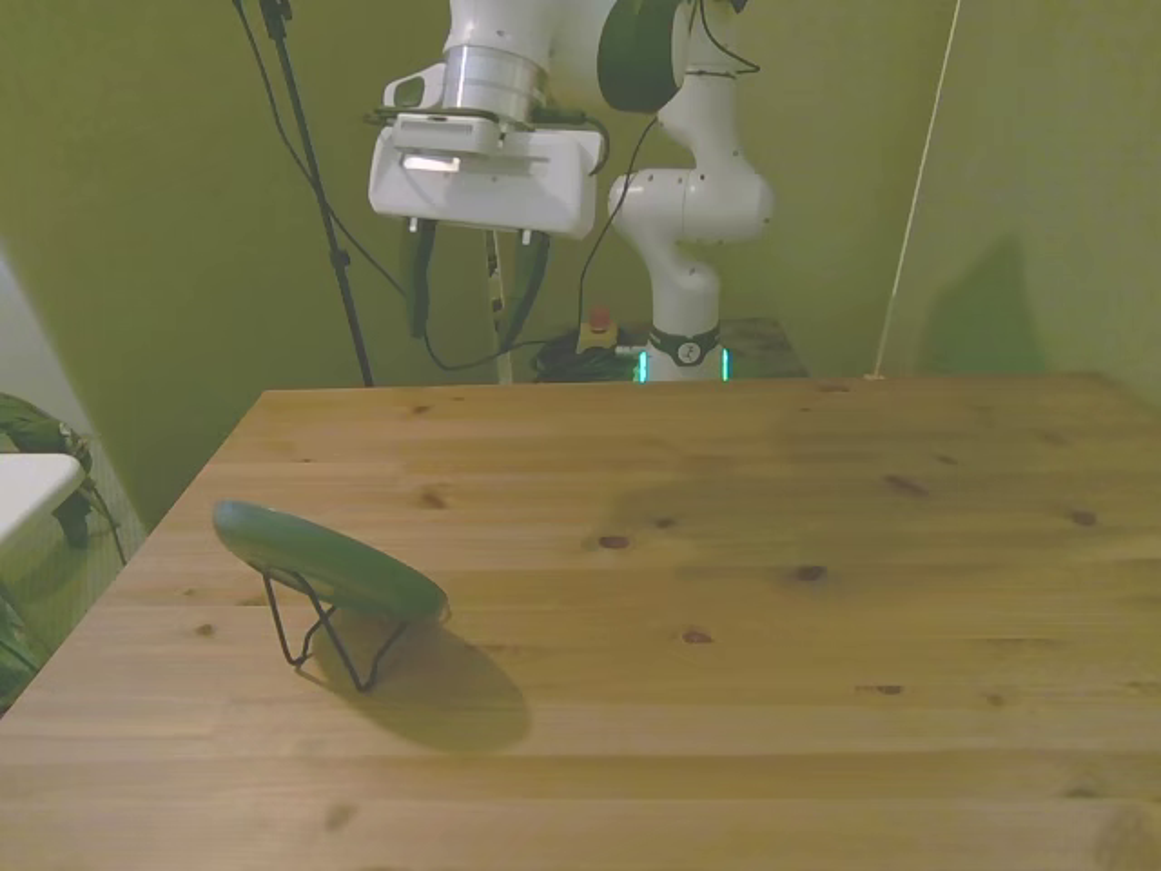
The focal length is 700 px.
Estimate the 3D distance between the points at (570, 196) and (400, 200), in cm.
15.7
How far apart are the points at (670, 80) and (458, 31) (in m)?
0.179
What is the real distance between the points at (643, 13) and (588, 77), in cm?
6.5
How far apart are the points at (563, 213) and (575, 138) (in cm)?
5.5
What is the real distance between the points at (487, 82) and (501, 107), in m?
0.020
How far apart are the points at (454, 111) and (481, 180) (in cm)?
5.5
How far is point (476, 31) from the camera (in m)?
0.528
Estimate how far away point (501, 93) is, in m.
0.534
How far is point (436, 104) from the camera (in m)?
0.551
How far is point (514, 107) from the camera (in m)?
0.541
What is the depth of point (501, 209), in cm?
55.9
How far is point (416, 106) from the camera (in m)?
0.563
